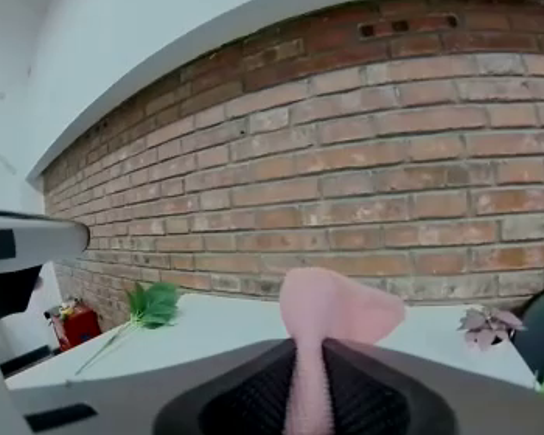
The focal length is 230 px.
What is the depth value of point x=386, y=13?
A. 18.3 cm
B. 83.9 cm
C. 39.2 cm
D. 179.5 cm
C
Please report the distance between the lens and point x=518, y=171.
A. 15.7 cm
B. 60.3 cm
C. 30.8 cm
C
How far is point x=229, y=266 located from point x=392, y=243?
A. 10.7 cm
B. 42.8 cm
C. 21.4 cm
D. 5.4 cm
B
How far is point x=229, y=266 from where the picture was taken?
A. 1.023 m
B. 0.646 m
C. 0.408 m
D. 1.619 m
B
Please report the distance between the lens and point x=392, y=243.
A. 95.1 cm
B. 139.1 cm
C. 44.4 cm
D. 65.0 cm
C
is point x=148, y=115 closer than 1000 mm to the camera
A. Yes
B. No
A
